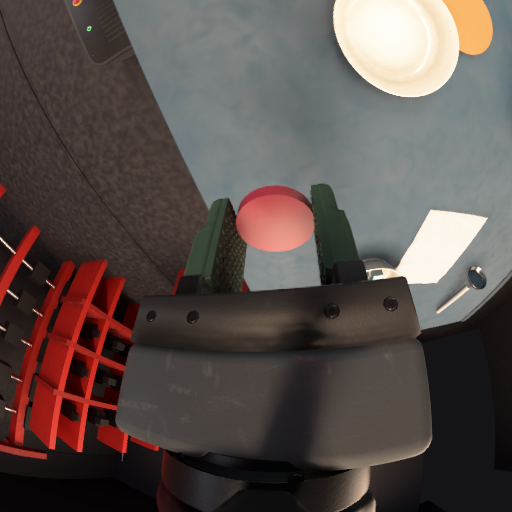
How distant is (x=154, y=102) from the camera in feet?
2.66

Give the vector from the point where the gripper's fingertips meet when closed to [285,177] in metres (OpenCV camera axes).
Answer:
(0.026, -0.075, 0.141)

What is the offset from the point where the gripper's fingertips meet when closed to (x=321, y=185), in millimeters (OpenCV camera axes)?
(21, -12, -23)

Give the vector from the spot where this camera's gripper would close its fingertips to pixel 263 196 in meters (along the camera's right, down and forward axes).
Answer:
(-0.007, -0.006, -0.020)

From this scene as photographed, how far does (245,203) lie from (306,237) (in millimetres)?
41

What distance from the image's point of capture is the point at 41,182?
3.699 feet

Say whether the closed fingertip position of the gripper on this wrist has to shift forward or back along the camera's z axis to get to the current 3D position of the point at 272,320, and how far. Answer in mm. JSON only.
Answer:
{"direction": "back", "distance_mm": 66}

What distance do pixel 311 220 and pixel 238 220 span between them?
4.0cm

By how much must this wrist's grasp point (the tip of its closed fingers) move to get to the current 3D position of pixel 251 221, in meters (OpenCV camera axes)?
(-0.014, 0.004, -0.006)

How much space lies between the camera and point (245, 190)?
290 millimetres

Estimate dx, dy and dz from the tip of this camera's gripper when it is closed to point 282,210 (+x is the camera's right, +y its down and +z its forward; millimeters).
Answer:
(3, -1, -14)

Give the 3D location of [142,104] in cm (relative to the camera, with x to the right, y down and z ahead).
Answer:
(-53.5, -71.4, 81.3)

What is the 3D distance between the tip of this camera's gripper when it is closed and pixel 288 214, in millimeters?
13

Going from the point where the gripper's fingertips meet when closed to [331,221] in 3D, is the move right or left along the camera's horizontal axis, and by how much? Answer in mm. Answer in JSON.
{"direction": "right", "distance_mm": 20}

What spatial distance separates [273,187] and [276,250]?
0.04 metres

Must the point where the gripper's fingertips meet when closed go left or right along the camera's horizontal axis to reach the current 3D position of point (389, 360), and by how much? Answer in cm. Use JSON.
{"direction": "right", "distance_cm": 2.3}

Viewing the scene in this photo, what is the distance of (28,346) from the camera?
133.8 cm

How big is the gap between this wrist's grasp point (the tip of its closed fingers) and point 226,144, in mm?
158

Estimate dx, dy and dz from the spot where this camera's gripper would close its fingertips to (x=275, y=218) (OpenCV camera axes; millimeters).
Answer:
(-1, 3, -9)

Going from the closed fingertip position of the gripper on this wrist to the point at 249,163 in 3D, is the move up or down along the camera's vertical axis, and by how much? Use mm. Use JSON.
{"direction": "up", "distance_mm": 88}
